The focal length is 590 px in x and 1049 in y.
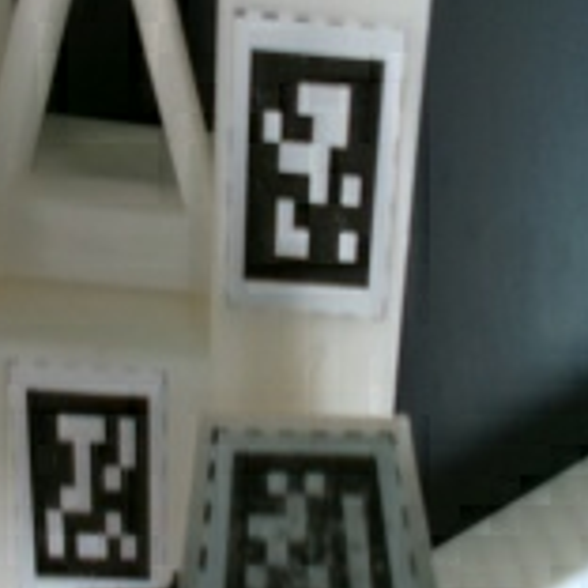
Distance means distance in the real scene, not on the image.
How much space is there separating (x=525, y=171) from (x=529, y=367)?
40 mm

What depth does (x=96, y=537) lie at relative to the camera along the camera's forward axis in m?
0.103

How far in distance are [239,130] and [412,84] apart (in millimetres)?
26

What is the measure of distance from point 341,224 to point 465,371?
0.129 metres

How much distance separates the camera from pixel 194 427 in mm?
100

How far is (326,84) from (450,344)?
131 mm

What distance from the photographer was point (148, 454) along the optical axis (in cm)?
10.1

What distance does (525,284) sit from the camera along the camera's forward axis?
206 millimetres

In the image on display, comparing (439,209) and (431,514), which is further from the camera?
(431,514)

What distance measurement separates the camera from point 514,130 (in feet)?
0.642

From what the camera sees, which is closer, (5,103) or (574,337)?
(5,103)

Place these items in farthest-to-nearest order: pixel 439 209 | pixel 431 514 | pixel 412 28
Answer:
pixel 431 514, pixel 439 209, pixel 412 28

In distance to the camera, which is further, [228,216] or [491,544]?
[491,544]

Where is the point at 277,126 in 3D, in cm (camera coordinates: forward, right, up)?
(9.1, -0.3, 1.4)

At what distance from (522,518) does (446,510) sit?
26 millimetres

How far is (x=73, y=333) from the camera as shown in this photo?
0.322 feet

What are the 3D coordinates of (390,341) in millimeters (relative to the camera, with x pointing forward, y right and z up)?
(99, 16, -4)

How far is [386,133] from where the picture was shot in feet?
0.302

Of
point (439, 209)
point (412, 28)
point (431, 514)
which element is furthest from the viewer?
point (431, 514)

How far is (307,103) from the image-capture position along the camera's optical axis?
0.297ft

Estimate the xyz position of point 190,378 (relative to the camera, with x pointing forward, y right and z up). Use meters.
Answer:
(0.099, -0.017, -0.008)

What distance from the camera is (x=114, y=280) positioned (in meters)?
0.103
